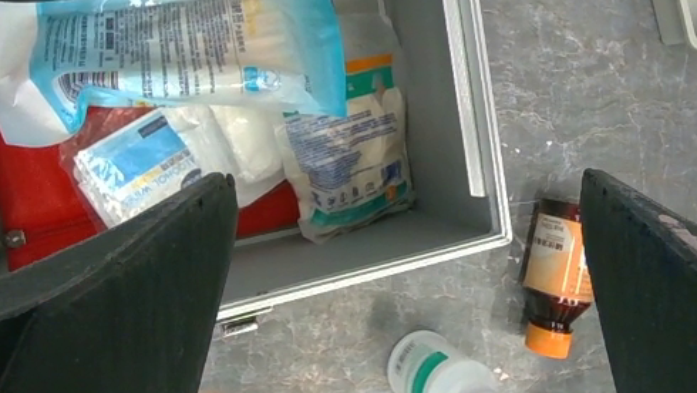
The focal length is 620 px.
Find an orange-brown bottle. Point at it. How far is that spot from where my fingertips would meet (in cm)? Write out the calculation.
Where the fingertips would meet: at (405, 184), depth: about 14.9 cm
Orange-brown bottle: at (556, 282), depth: about 38.8 cm
Forward = object depth - fingertip depth = 38.8 - 14.9 = 23.9 cm
Right of the fingertips: about 9.2 cm
Down from the fingertips: about 9.2 cm
Distance = sqrt(forward^2 + right^2 + down^2) = sqrt(23.9^2 + 9.2^2 + 9.2^2) = 27.2 cm
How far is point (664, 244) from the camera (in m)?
0.097
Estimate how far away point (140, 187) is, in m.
0.309
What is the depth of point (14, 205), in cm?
29.8
